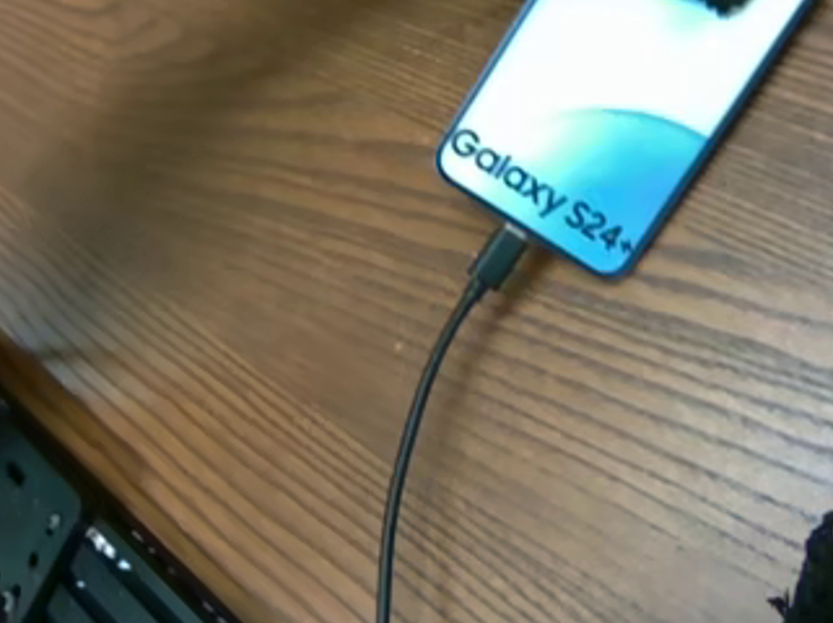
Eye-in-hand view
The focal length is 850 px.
(1) After a 40 centimetres push forward along its pointing axis, is the end effector still shy of the phone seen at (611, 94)? (Y/N)
Solution: N
(2) What's the planar correction from the current tool axis to the phone? Round it. Write numbers in words.
Solution: Seven centimetres to the right and one centimetre up
